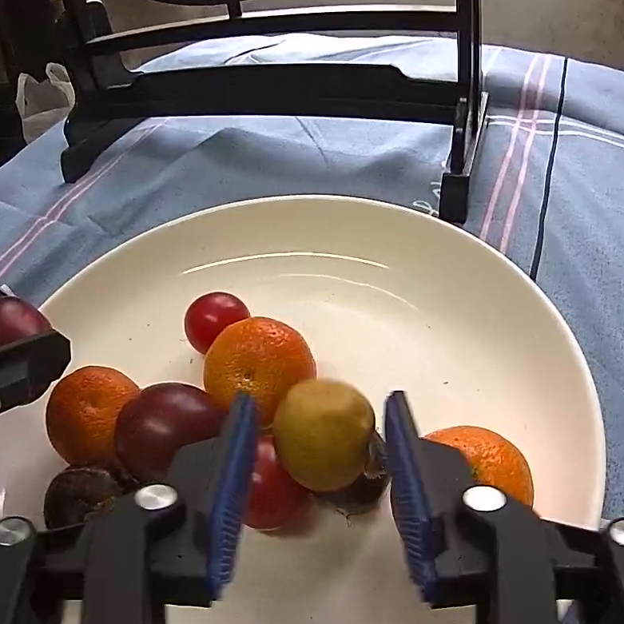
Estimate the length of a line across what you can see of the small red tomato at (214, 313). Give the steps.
Physical span ~ 2.8 cm
Opposite edges: (187, 337), (235, 296)
Apparent span = sqrt((235 - 187)**2 + (337 - 296)**2) = 63 px
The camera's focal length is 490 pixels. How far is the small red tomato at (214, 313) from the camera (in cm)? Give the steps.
Depth = focal length * physical span / apparent span = 490 * 2.8 / 63 = 21.8 cm
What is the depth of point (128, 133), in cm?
45.6
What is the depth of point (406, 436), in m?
0.101
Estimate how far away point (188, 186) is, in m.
0.346
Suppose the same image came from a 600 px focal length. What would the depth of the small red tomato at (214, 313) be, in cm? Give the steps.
Depth = focal length * physical span / apparent span = 600 * 2.8 / 63 = 26.7 cm
